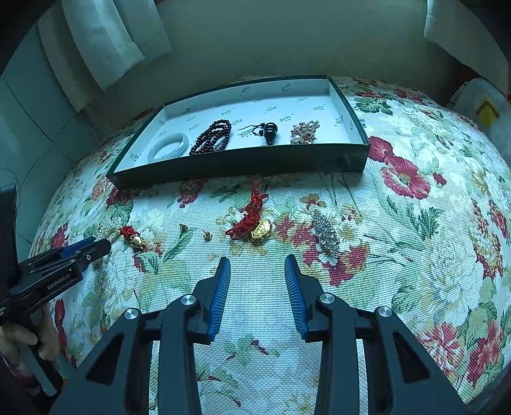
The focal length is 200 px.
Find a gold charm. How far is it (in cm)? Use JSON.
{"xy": [259, 234], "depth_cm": 15.6}
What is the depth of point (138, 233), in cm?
18.4
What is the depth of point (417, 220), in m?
0.135
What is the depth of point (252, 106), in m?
0.295
